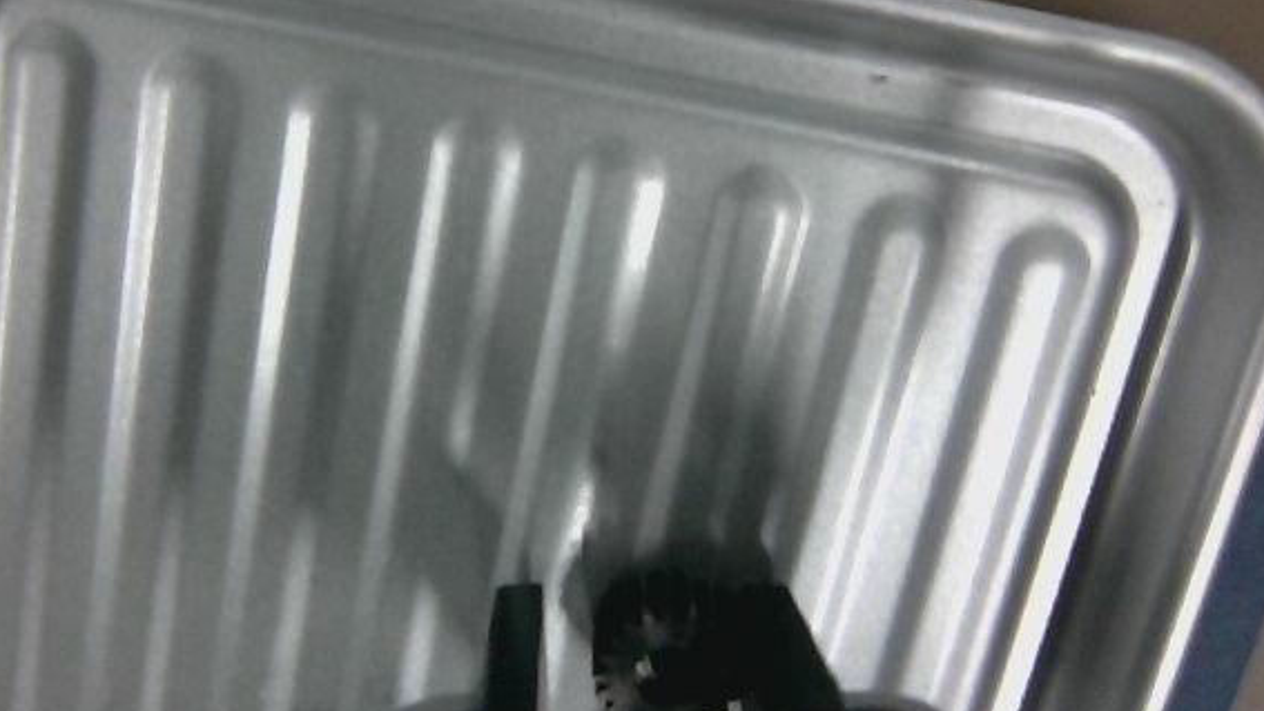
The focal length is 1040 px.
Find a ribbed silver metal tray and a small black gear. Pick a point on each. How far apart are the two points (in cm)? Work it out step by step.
Ribbed silver metal tray: at (353, 252), depth ≈ 15.0 cm
Small black gear: at (660, 667), depth ≈ 14.5 cm
Gap across the image ≈ 7.3 cm
Depth gap = 15.0 − 14.5 = 0.5 cm
Distance = √(gap across the image² + depth gap²) = √(7.3² + 0.5²) = 7.3 cm
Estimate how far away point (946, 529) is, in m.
0.155
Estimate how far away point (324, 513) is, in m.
0.158
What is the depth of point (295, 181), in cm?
14.8
